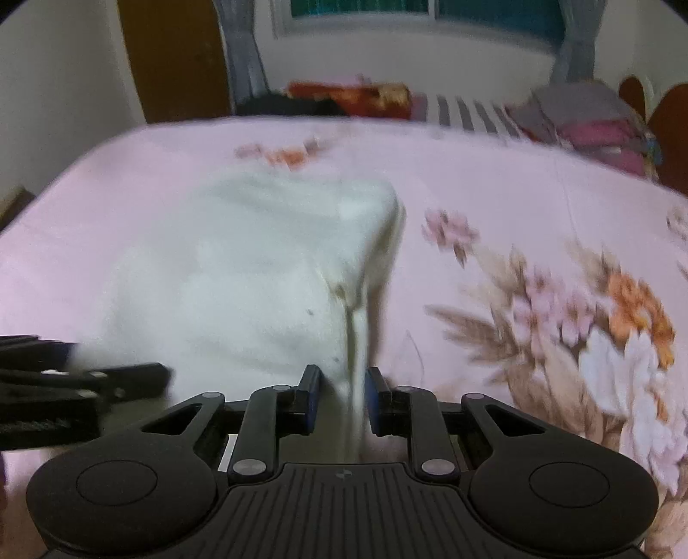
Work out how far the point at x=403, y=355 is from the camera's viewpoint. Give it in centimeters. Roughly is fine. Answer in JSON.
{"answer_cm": 17}
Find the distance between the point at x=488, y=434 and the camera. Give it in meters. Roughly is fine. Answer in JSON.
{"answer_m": 0.06}
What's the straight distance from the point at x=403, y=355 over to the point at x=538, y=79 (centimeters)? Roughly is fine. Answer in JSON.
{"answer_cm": 191}
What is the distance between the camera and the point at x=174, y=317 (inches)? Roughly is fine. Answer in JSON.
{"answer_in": 6}
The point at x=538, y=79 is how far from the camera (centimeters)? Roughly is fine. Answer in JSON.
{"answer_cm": 119}
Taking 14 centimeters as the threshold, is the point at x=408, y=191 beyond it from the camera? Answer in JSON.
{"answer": true}
